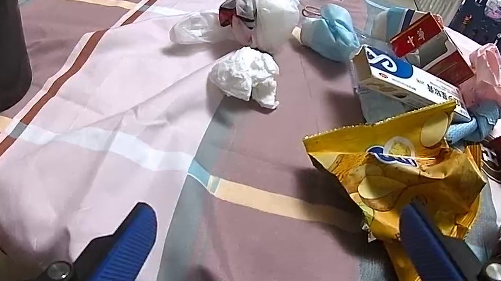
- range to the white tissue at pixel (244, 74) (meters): 0.232
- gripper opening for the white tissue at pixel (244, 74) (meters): 0.052
